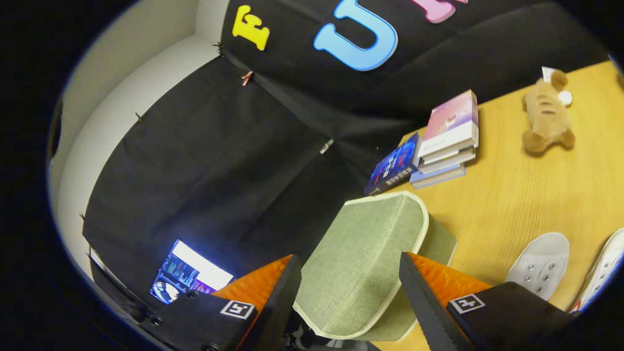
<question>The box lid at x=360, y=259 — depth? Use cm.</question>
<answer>26.1</answer>
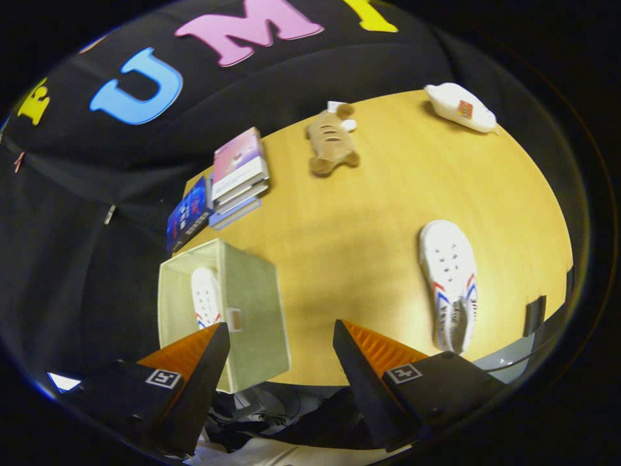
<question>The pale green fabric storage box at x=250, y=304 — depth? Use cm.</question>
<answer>30.7</answer>
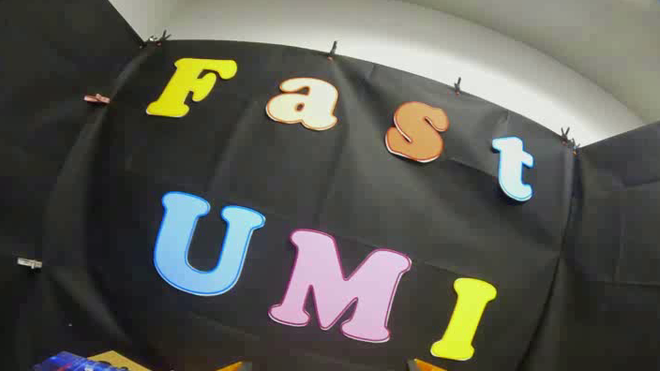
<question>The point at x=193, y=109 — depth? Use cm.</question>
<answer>106.2</answer>
